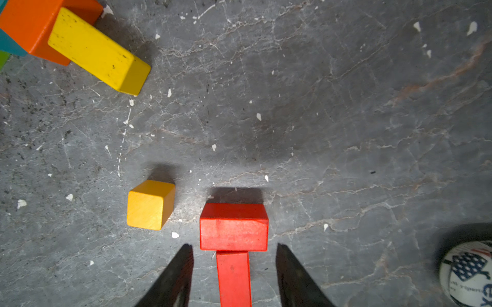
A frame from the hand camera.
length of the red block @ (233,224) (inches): 2
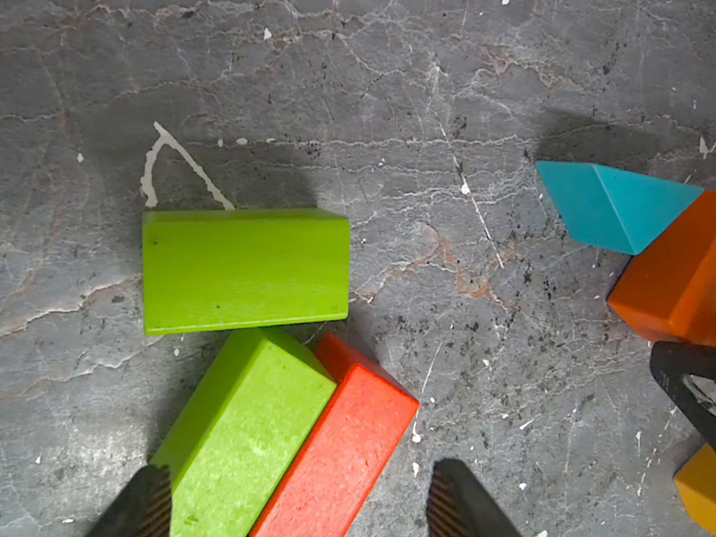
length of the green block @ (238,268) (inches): 2
